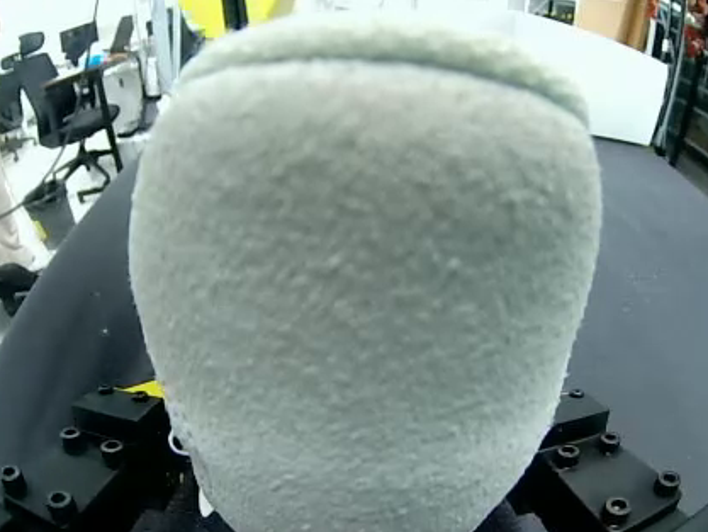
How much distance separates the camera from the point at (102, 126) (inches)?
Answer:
Maybe 61.4 in.
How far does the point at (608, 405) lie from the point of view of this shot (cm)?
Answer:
Depth: 11.8 cm.
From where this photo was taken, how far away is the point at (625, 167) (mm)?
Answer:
Around 326 mm.
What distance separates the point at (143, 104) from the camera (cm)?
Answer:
Its depth is about 156.2 cm.
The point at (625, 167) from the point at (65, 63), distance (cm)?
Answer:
Straight line: 494.9 cm.
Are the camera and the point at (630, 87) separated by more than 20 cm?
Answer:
Yes
